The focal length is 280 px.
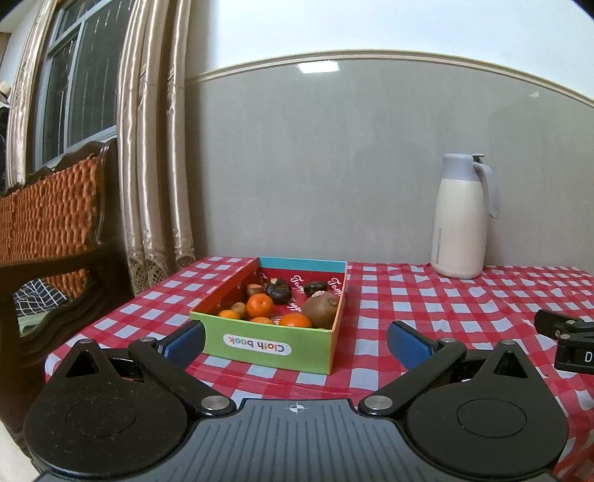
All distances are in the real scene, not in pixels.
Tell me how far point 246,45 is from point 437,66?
54.3 centimetres

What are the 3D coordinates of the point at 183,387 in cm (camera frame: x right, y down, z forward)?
(-3.1, 3.6, 6.5)

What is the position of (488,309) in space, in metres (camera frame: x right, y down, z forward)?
(0.328, 0.092, 0.388)

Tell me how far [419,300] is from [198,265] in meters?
0.511

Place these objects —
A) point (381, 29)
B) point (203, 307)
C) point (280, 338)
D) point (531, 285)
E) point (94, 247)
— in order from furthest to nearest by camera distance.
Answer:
point (94, 247) → point (381, 29) → point (531, 285) → point (203, 307) → point (280, 338)

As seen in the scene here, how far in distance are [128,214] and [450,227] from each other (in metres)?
0.797

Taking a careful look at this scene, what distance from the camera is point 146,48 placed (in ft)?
1.768

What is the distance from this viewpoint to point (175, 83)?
608mm

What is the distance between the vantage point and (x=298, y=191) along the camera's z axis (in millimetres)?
705

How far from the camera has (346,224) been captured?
0.697m

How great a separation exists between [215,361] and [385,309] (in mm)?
272

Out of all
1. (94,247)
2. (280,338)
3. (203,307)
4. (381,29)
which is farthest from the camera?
(94,247)

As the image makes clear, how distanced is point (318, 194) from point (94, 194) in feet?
2.270

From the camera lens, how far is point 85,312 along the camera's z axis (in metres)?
0.635

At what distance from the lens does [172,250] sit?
0.734 m

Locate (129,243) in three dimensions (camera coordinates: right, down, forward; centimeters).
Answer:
(-46.5, -3.5, 67.5)

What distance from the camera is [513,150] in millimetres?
526

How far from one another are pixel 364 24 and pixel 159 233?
81.2 cm

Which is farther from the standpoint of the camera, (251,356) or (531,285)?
(531,285)

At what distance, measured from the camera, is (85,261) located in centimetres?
60.0

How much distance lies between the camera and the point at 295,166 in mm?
690

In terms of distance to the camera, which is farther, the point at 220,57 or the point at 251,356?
the point at 220,57

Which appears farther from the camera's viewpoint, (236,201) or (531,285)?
(236,201)
